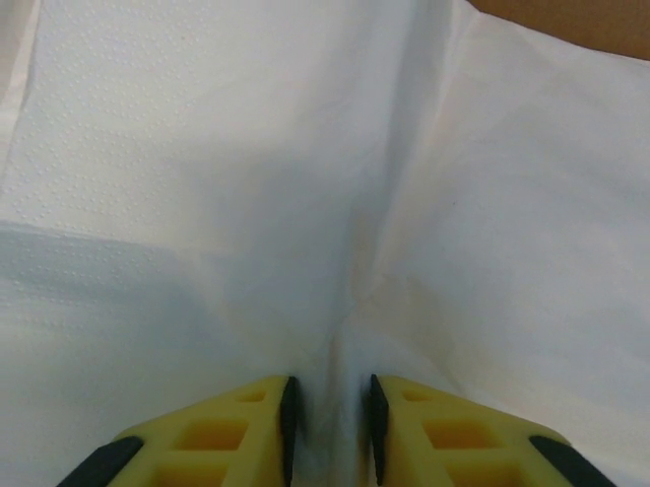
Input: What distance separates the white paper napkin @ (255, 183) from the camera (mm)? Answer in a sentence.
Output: The white paper napkin @ (255, 183) has a depth from the camera of 92 millimetres.
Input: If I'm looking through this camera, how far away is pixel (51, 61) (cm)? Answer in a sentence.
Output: The distance from the camera to pixel (51, 61) is 9.2 centimetres.
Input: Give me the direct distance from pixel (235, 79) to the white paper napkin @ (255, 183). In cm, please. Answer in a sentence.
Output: The estimated distance from the white paper napkin @ (255, 183) to pixel (235, 79) is 2.5 centimetres.
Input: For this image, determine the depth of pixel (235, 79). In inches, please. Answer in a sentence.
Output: From the lens, pixel (235, 79) is about 3.6 inches away.
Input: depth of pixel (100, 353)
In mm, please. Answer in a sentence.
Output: Pixel (100, 353) sits 85 millimetres from the camera.
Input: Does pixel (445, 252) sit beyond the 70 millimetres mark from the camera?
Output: yes
